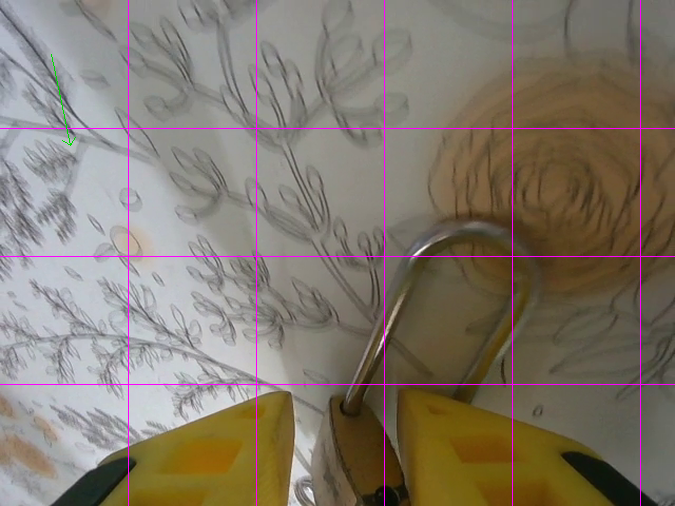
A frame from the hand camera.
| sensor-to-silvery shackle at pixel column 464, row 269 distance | 75mm. |
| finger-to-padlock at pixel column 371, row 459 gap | 13mm. |
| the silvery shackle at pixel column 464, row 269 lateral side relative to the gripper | Right. |
